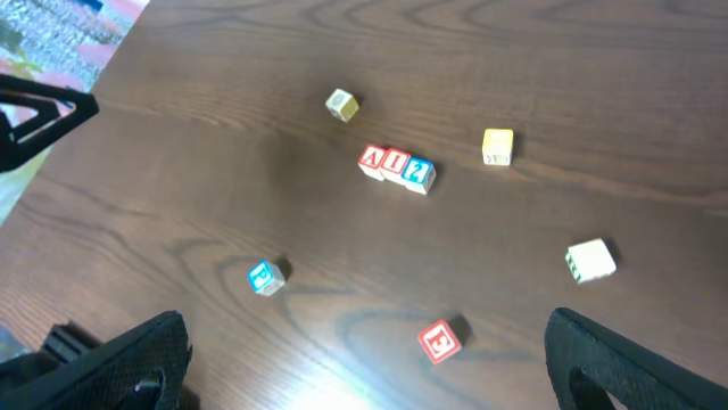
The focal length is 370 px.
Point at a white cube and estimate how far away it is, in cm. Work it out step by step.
Position in the image: (589, 261)
Edges: (585, 243), (595, 278)
Apparent span = √((595 - 585)² + (278 - 243)²) = 36 px
Physical span ≈ 3.2 cm
Distance = focal length × physical span / apparent span = 370 × 3.2 / 36 = 32.9 cm
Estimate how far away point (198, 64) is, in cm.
72.2
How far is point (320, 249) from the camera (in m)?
0.47
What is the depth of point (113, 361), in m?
0.07
